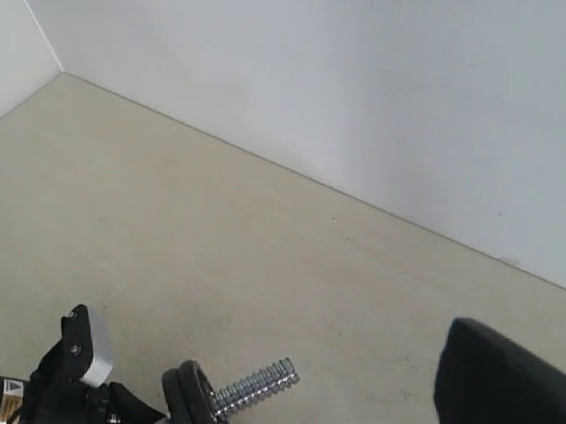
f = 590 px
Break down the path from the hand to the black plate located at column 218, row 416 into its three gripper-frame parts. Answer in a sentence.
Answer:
The fingertips need to go 1.7 cm to the right, 25.5 cm down and 27.9 cm forward.
